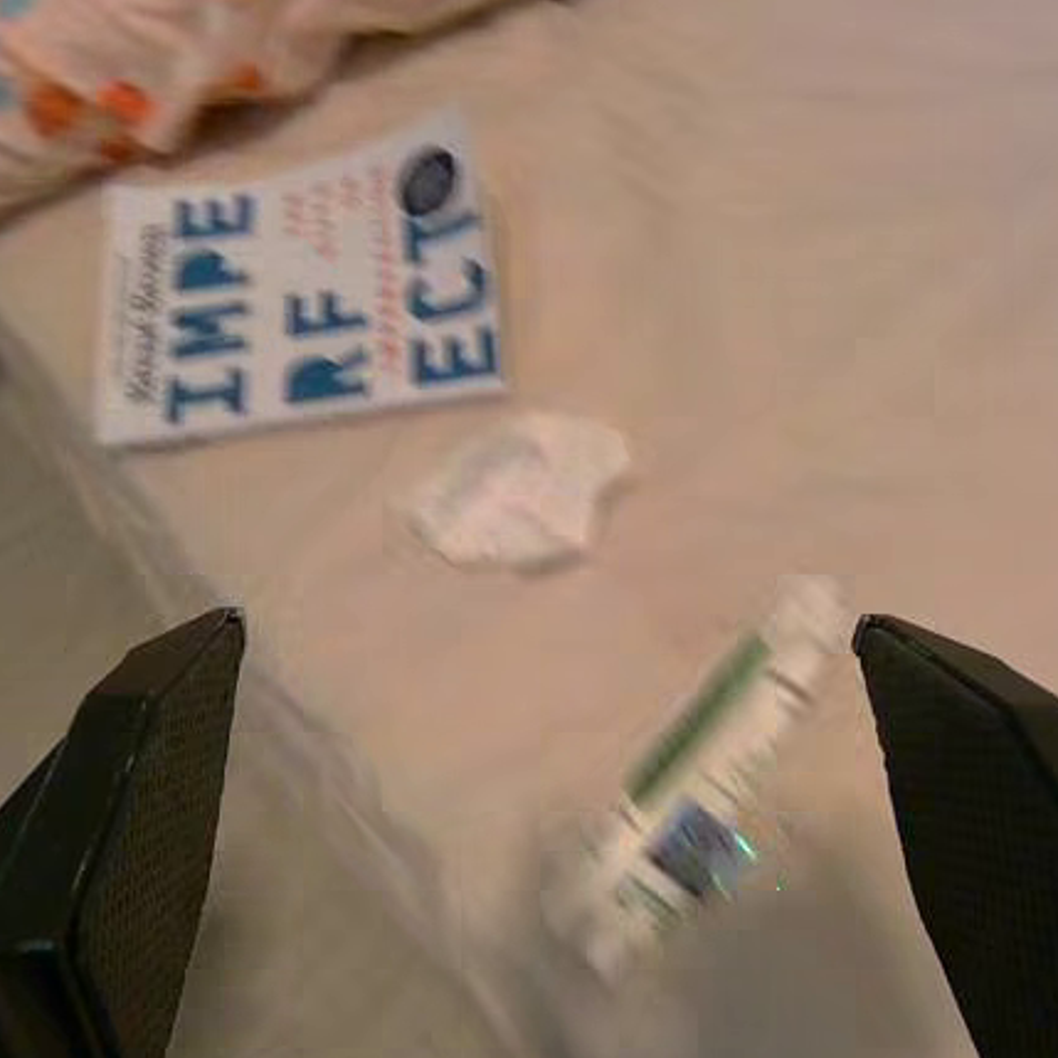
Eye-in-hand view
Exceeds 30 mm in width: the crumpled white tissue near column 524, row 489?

yes

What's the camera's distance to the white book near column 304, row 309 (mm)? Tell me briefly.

Around 457 mm.

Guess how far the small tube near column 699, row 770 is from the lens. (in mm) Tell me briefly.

Looks like 302 mm.

